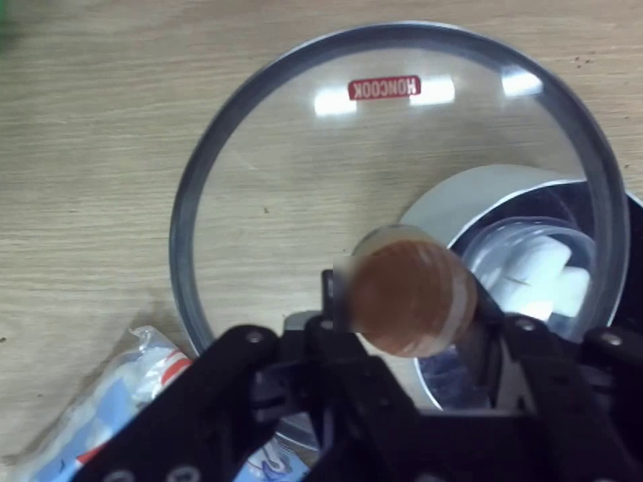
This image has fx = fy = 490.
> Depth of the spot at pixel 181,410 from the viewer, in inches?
~3.6 inches
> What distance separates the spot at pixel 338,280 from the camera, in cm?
~15.4 centimetres
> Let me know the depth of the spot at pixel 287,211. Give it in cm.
~32.8 centimetres
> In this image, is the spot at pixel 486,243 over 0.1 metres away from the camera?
yes
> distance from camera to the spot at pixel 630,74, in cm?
~34.5 centimetres
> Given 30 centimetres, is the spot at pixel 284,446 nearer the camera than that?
no
